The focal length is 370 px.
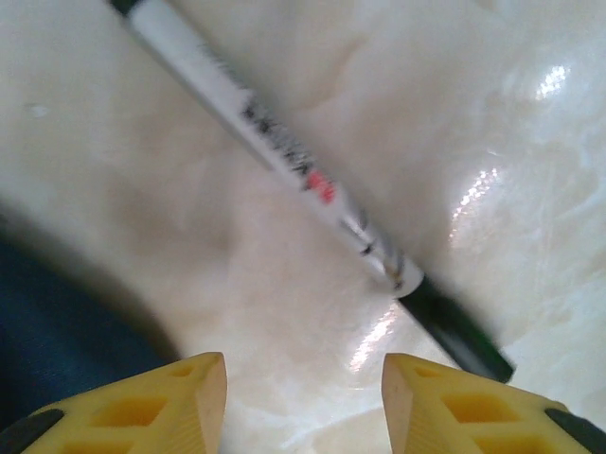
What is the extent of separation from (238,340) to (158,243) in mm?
41

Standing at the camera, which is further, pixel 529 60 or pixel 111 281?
pixel 111 281

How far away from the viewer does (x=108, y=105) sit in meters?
0.10

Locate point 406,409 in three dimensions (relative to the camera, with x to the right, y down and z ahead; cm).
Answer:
(2.1, 3.6, 7.5)

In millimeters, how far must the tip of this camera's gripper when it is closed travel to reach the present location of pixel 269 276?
31

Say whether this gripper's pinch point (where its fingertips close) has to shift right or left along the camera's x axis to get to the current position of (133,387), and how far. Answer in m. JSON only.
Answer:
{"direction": "left", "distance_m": 0.034}

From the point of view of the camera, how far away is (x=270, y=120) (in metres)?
0.09

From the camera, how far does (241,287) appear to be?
116 millimetres

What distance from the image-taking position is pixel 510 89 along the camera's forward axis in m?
0.08

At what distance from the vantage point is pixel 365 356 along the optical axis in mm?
120

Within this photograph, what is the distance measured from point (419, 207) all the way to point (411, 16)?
0.147 ft

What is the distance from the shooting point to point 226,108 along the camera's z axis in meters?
0.09

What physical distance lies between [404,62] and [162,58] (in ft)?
0.19

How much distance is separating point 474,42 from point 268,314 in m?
0.09

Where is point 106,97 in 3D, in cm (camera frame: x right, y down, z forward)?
(-5.2, -3.5, 9.8)

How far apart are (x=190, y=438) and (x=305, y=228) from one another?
5.8cm

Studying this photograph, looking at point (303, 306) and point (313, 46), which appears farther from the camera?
point (303, 306)

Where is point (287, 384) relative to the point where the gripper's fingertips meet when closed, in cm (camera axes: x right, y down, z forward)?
(-0.6, 1.8, 3.6)

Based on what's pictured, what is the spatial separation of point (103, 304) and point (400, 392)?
0.327 ft

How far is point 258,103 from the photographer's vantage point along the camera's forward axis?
91 mm

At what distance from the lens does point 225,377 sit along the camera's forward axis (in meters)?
0.09

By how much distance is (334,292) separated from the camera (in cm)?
11.2

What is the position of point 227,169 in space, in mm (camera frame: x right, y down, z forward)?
(-21, -17, 101)

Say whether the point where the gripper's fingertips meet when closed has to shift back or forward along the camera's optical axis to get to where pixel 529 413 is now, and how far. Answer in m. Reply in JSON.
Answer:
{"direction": "back", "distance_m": 0.031}
